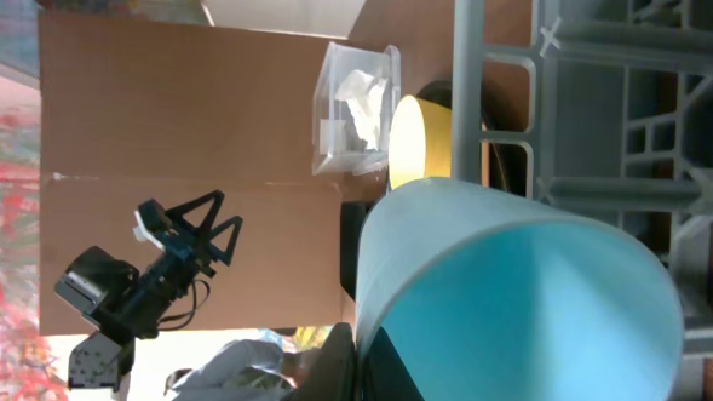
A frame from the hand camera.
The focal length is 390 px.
<question>Please determine how far apart the spot at pixel (312, 221) and the spot at pixel (82, 211) are.
A: 1.886 meters
B: 0.531 meters
C: 1.001 meters</question>
<answer>B: 0.531 meters</answer>
<question>If you stretched a string from the spot at pixel (458, 344) straight to the spot at pixel (18, 145), how long would it be?
A: 2.084 meters
B: 2.943 meters
C: 4.155 meters</question>
<answer>A: 2.084 meters</answer>
<question>From the camera's point of view, is the spot at pixel (107, 206) or the spot at pixel (18, 145) farther away?
A: the spot at pixel (107, 206)
B: the spot at pixel (18, 145)</question>
<answer>B: the spot at pixel (18, 145)</answer>
